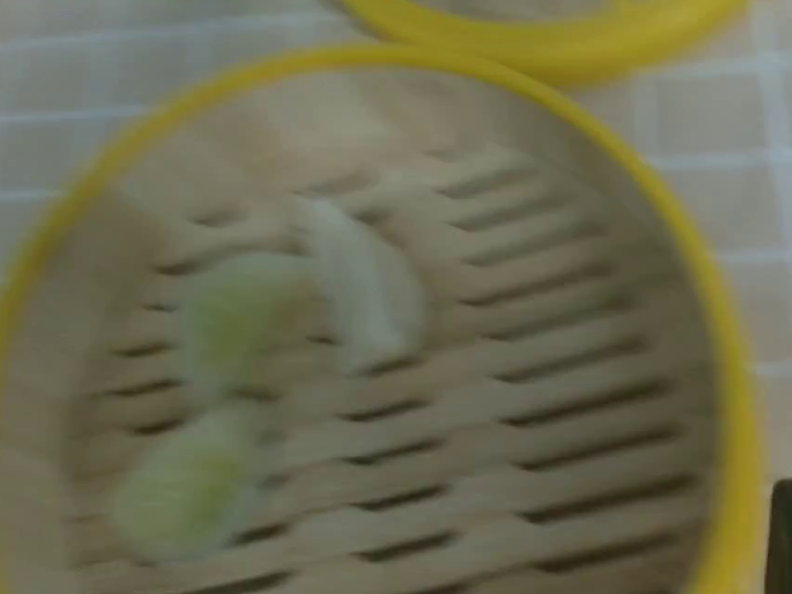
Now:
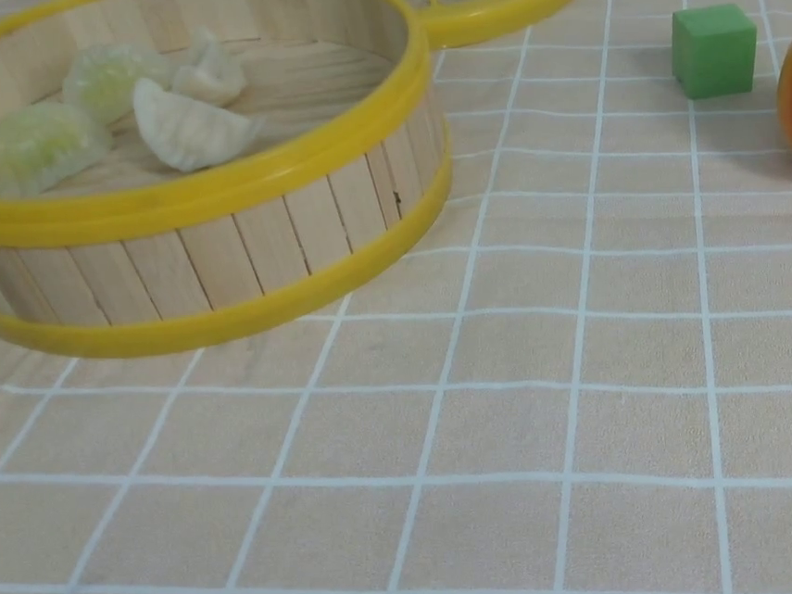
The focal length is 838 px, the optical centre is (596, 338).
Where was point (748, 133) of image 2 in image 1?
out of view
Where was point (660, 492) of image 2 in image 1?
out of view
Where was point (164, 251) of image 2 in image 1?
out of view
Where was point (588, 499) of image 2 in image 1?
out of view
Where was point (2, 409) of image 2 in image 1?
out of view
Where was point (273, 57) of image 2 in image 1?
[424, 186]
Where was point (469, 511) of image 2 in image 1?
out of view
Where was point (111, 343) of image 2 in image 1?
out of view
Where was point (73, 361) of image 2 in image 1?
out of view
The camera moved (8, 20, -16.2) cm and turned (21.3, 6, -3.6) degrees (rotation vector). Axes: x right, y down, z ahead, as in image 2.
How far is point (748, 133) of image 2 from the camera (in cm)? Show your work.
Match in image 1: out of view, so can't triangulate
Estimated depth ≈ 42.2 cm
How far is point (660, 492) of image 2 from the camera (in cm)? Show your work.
Match in image 1: out of view, so can't triangulate
Estimated depth ≈ 26.5 cm
